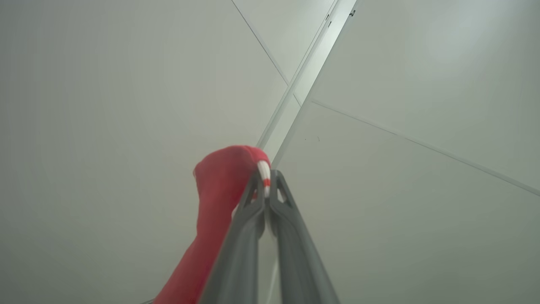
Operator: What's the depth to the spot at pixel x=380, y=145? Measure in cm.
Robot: 65.6 centimeters
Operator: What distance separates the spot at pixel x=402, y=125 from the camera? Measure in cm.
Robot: 64.7 centimeters
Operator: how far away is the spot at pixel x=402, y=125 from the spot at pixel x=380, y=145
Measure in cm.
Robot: 9.5 centimeters
